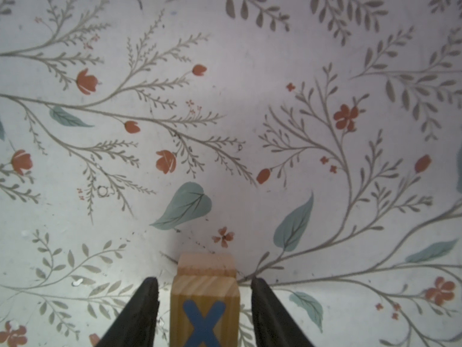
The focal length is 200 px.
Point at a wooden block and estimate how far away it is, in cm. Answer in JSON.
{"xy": [205, 297], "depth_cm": 8.2}
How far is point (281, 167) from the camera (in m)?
0.108
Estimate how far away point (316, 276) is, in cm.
11.2
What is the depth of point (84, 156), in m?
0.108
